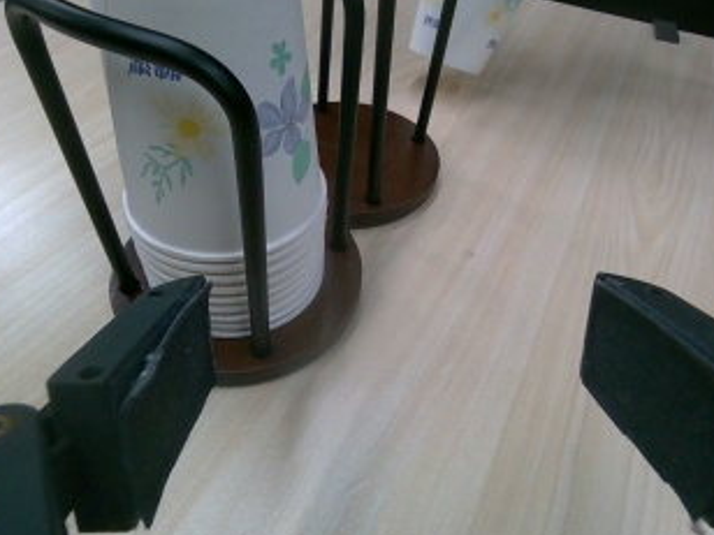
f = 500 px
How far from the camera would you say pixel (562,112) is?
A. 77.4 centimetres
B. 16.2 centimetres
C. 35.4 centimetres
C
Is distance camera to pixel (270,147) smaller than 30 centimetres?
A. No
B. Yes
B
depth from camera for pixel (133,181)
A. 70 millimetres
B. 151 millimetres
B
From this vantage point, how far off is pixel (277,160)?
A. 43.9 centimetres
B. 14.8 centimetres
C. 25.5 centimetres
B
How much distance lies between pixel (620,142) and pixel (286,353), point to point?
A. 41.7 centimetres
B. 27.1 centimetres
B
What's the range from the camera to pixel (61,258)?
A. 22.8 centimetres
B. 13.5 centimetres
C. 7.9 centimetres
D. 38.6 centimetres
A
